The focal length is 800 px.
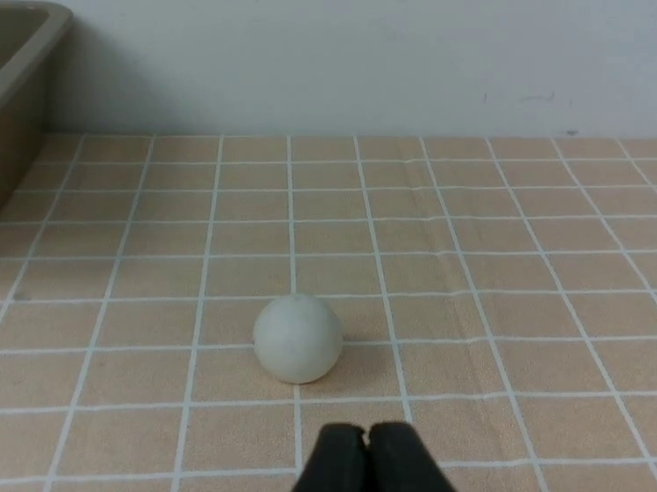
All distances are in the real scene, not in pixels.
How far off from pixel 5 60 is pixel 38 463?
308 mm

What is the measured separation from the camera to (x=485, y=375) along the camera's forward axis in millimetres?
360

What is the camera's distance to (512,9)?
0.538 meters

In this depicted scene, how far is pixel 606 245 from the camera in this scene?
46.0cm

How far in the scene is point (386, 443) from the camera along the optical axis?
4.13 inches

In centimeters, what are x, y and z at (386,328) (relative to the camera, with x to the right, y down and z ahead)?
(2.8, 4.0, 39.0)

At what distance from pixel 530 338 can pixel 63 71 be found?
0.367 meters

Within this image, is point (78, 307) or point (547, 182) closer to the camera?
point (78, 307)

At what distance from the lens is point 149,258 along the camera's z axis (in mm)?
443

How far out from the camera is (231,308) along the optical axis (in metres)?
0.404

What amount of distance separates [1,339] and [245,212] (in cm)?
16.4

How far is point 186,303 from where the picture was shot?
407 mm

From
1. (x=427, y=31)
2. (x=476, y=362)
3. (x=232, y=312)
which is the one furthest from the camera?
(x=427, y=31)

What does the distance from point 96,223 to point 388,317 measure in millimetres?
190

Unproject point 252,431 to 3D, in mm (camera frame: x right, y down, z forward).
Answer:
(-32, 77, 329)

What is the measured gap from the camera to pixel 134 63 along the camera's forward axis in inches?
21.86

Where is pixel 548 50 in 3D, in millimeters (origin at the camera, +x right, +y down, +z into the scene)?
(151, -134, 554)

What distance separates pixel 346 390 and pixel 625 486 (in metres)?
0.119

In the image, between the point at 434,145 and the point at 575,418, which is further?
the point at 434,145

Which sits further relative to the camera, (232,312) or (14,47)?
(14,47)

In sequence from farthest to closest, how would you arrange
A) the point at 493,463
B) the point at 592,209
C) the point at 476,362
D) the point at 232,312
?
the point at 592,209
the point at 232,312
the point at 476,362
the point at 493,463

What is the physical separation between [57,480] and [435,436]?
15.0 cm

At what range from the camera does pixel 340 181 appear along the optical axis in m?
0.528
